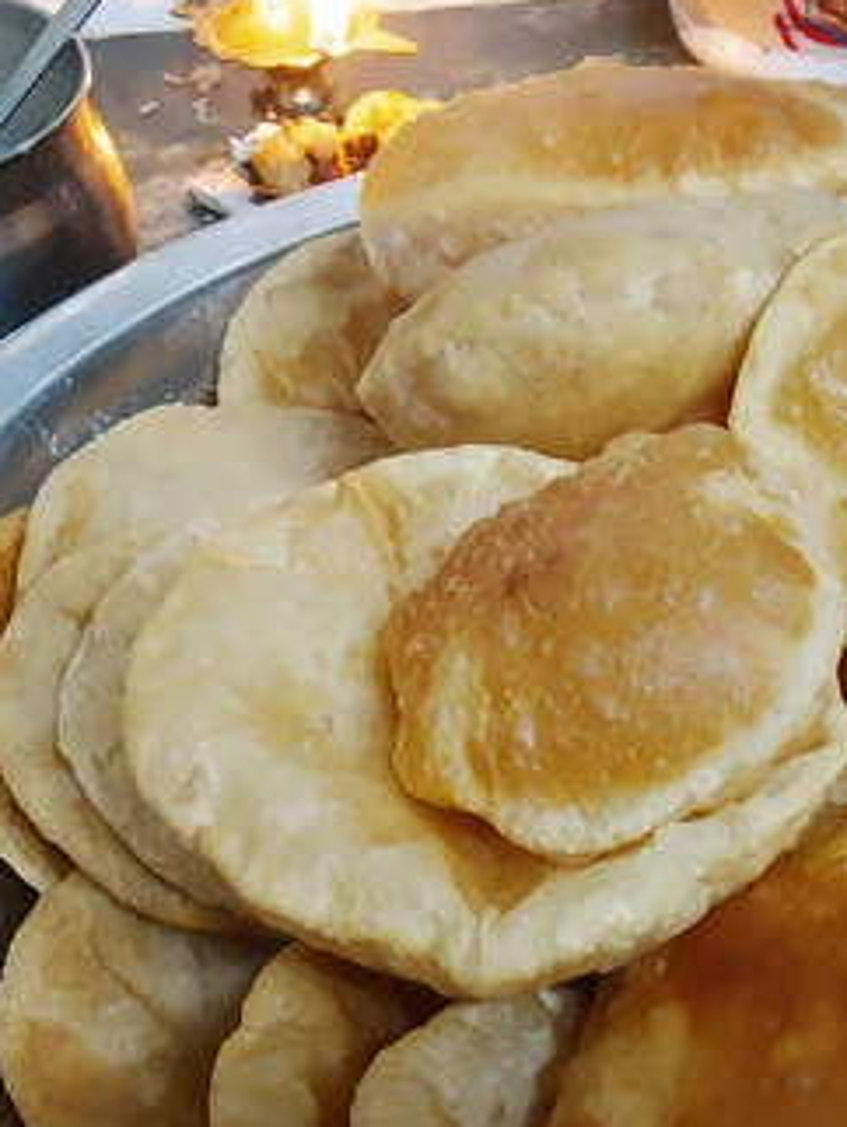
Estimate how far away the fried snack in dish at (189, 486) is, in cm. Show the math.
Edge pixels: (17, 579), (381, 439)
Actual size: about 8.1 cm
Size in the image = sqrt((381 - 17)^2 + (579 - 439)^2) = 390 px
Focal length: about 1950 px
Distance from the camera = focal length * actual size / size in the image = 1950 * 8.1 / 390 = 40.5 cm
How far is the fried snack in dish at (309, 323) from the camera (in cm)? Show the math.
Edge pixels: (232, 315), (397, 315)
Actual size: about 3.8 cm
Size in the image = 397 - 232 = 165 px
Distance from the camera = focal length * actual size / size in the image = 1950 * 3.8 / 165 = 44.9 cm
